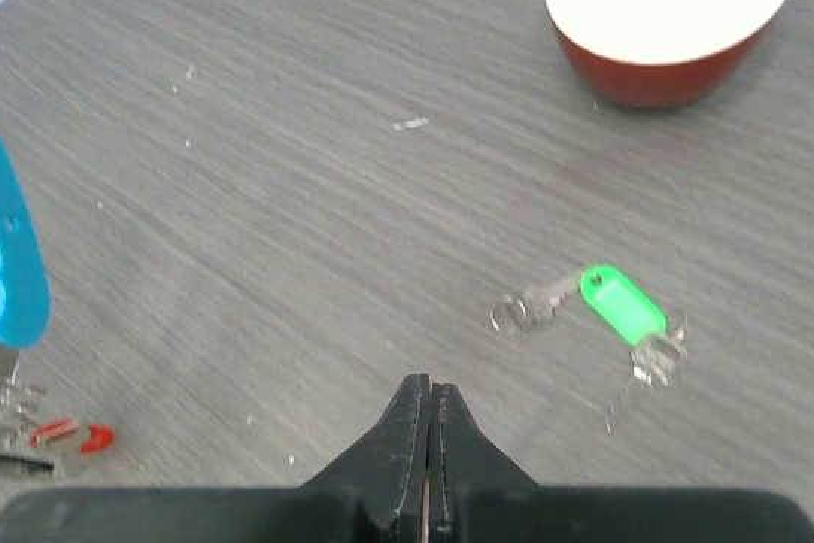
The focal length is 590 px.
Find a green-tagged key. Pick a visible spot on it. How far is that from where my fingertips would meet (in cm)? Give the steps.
Where the fingertips would meet: at (428, 398), depth: about 14.9 cm
Green-tagged key: at (607, 290), depth: about 29.1 cm
Ahead = object depth - fingertip depth = 29.1 - 14.9 = 14.2 cm
Right of the fingertips: about 8.7 cm
Down from the fingertips: about -3.7 cm
Distance = sqrt(ahead^2 + right^2 + down^2) = sqrt(14.2^2 + 8.7^2 + (-3.7)^2) = 17.1 cm
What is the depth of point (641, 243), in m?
0.30
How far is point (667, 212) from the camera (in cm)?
30.7
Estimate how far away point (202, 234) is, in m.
0.37
